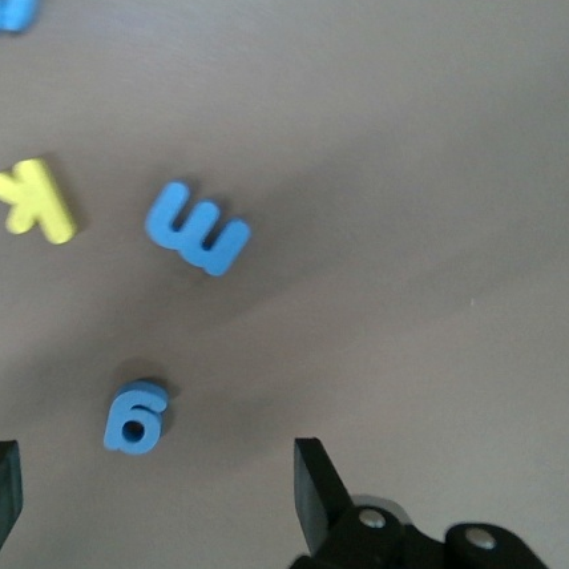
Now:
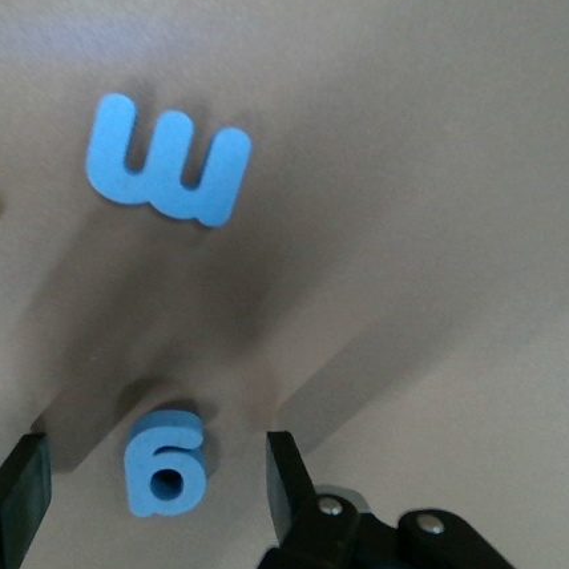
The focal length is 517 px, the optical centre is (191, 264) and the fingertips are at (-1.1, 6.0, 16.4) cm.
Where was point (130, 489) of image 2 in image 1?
[108, 428]
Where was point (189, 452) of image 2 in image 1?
[154, 413]
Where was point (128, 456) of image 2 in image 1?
[113, 405]
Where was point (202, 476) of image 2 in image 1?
[158, 432]
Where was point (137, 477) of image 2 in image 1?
[115, 421]
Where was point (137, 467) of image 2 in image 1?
[117, 414]
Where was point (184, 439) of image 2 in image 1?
[153, 403]
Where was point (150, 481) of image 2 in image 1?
[122, 426]
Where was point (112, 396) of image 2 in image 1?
[115, 363]
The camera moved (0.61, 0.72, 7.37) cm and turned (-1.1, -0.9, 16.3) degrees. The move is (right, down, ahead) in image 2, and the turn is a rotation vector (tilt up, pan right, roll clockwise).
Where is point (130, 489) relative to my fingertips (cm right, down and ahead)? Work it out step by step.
In image 1: (108, 428)
Lens distortion: small
Corrected for the turn = (108, 428) rotated by (1.1, 0.9, -16.3) degrees = (164, 432)
Parallax in y = 432 - 489 = -57 px
Pixels from centre = 432 - 264 = 168 px
Depth = (focal length * move down - pixels from centre * move ahead) / parallax = (517 * 0.72 - 168 * 7.37) / (-57) = (372.24 - 1238.16) / (-57) = -865.92 / (-57) = 15.2 cm
Right of the camera = (x - centre x) * depth / focal length = (130 - 191) * 15.2 / 517 = -1.8 cm
Down from the camera = (y - centre y) * depth / focal length = (489 - 264) * 15.2 / 517 = 6.6 cm
From the fingertips = (right, down, depth) - fingertips = (-1.8, 6.6, 15.2) - (-1.1, 6.0, 16.4) = (-0.7, 0.6, -1.2) cm
Would the fingertips close on that exact spot? yes
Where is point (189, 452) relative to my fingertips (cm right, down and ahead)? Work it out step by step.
In image 1: (154, 413)
Lens distortion: small
Corrected for the turn = (154, 413) rotated by (1.1, 0.9, -16.3) degrees = (204, 406)
Parallax in y = 406 - 452 = -46 px
Pixels from centre = 406 - 264 = 142 px
Depth = (focal length * move down - pixels from centre * move ahead) / parallax = (517 * 0.72 - 142 * 7.37) / (-46) = (372.24 - 1046.54) / (-46) = -674.3 / (-46) = 14.7 cm
Right of the camera = (x - centre x) * depth / focal length = (189 - 191) * 14.7 / 517 = -0.1 cm
Down from the camera = (y - centre y) * depth / focal length = (452 - 264) * 14.7 / 517 = 5.3 cm
From the fingertips = (right, down, depth) - fingertips = (-0.1, 5.3, 14.7) - (-1.1, 6.0, 16.4) = (1.0, -0.7, -1.7) cm
Would the fingertips close on that exact spot? yes
